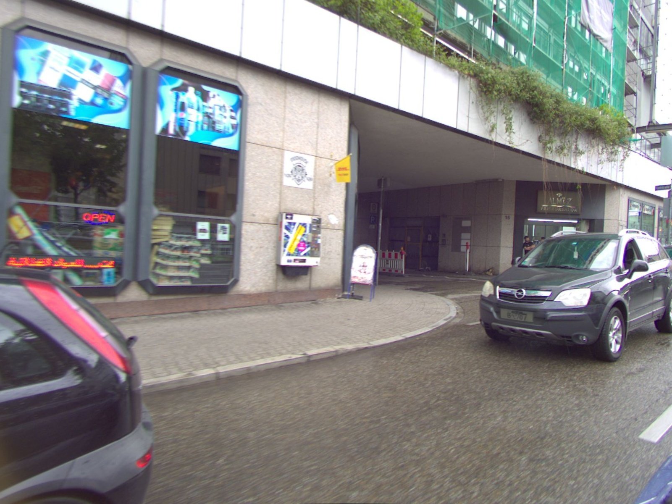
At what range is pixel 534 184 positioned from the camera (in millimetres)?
18529

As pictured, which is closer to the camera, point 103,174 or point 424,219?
point 103,174

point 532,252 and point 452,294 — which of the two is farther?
point 452,294

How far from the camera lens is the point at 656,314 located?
645 cm

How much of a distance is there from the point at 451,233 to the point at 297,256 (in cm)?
1394

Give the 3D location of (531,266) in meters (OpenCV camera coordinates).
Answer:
(2.96, 0.22, 6.22)

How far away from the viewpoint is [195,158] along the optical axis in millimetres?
10637

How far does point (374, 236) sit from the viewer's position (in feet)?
82.1

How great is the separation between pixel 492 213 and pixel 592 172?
434 centimetres

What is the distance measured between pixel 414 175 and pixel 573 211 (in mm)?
7335

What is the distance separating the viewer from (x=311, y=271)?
909 centimetres

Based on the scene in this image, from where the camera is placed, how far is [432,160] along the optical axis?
16.2m

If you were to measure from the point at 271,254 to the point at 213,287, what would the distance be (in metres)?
1.38

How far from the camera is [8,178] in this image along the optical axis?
6.47m

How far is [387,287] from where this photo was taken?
12373 millimetres

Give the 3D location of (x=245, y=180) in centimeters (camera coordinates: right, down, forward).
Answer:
(-177, -134, 817)

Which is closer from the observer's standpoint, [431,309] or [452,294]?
[431,309]

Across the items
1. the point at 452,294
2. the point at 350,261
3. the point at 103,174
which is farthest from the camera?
the point at 452,294

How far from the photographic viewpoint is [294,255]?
853cm

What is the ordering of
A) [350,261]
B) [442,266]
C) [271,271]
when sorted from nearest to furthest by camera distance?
[271,271] < [350,261] < [442,266]

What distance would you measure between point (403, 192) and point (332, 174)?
14596 millimetres

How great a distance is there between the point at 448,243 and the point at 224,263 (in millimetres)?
15146

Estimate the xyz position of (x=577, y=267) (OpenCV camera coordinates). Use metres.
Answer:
(3.47, 0.22, 5.88)
